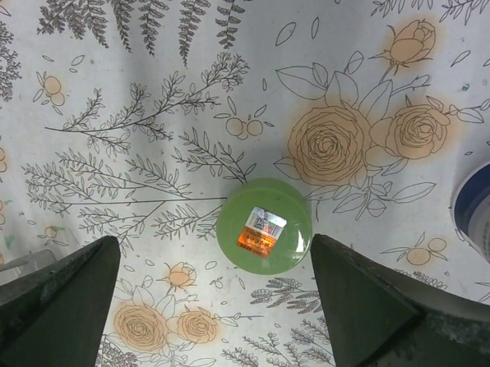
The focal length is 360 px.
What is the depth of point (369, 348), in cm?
9.4
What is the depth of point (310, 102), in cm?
17.3
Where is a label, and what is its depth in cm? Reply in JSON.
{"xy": [260, 235], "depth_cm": 18.3}
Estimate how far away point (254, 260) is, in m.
0.188
